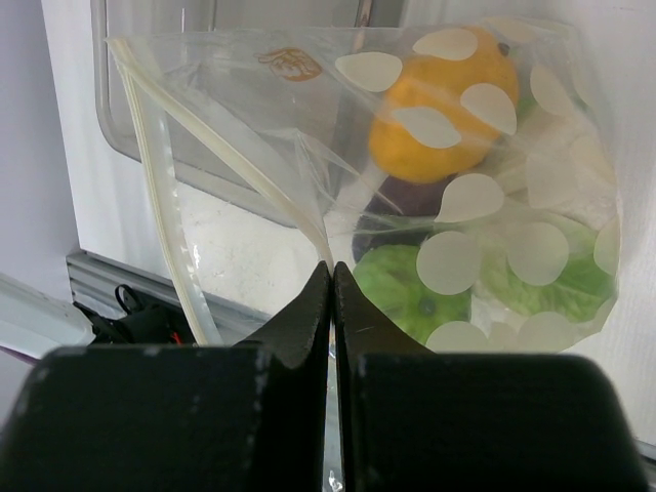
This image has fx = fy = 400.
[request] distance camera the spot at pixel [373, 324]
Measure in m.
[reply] 0.089 metres
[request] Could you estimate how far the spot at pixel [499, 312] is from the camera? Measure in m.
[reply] 0.215 metres
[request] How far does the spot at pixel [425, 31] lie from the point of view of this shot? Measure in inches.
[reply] 11.7 inches
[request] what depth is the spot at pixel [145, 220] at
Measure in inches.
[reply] 23.1 inches
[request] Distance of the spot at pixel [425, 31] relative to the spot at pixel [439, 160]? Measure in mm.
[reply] 126 millimetres
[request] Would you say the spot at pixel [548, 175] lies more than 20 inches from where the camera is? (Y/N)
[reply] N
